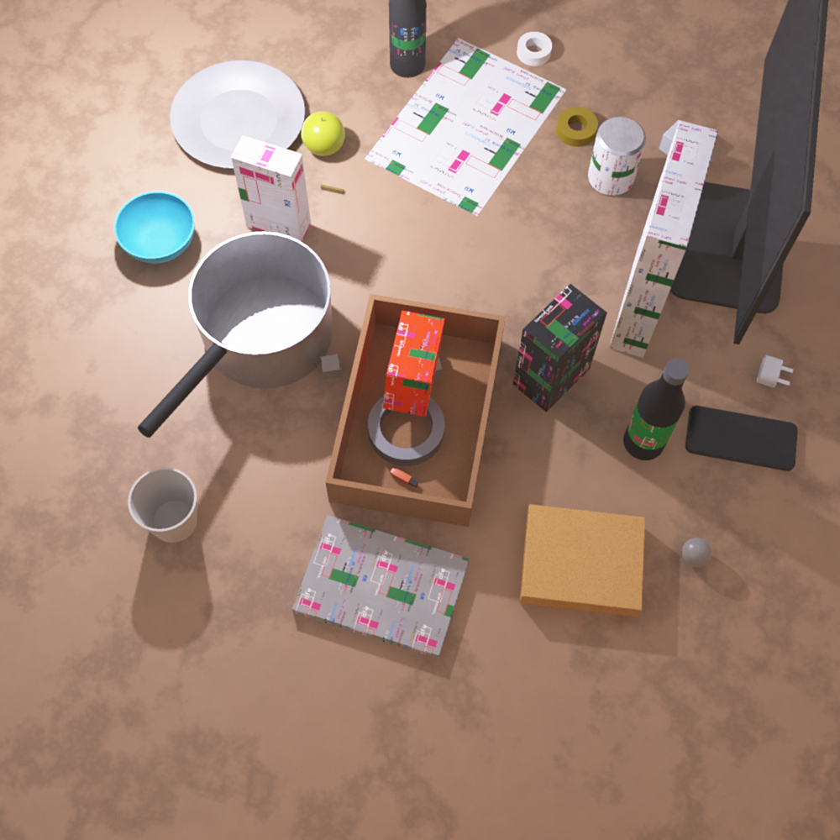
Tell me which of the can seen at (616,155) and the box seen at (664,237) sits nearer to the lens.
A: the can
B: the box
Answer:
B
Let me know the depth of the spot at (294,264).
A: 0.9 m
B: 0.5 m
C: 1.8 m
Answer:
C
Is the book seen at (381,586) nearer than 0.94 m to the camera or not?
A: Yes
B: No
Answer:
B
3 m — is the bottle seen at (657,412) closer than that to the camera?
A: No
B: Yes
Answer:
B
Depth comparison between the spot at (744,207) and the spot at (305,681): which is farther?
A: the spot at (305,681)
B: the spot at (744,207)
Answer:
B
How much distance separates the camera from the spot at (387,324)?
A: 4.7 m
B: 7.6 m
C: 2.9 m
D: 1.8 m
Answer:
D
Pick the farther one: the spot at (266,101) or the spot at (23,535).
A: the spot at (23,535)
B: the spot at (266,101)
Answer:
B
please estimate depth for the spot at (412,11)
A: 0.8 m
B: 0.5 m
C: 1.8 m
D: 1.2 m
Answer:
C
